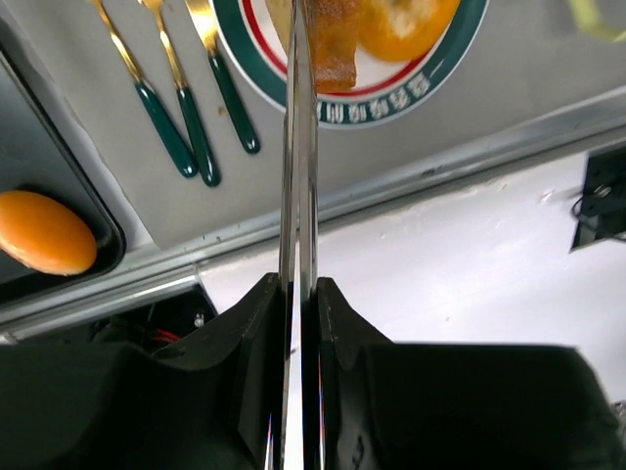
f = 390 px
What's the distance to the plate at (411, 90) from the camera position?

The distance between the camera and the plate at (411, 90) comes out to 12in.

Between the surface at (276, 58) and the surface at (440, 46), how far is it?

Straight-line distance, the surface at (440, 46) to the surface at (276, 58): 5in.

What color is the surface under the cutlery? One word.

Gray

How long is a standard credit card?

A standard credit card is about 8.6 cm long.

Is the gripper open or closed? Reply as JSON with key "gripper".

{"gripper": "closed"}

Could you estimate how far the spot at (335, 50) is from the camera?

Seen from the camera, the spot at (335, 50) lies at a depth of 8in.

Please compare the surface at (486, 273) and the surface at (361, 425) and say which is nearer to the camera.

When the surface at (486, 273) and the surface at (361, 425) are compared by distance to the camera, the closer is the surface at (361, 425).

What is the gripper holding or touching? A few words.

a brown, bread-like piece

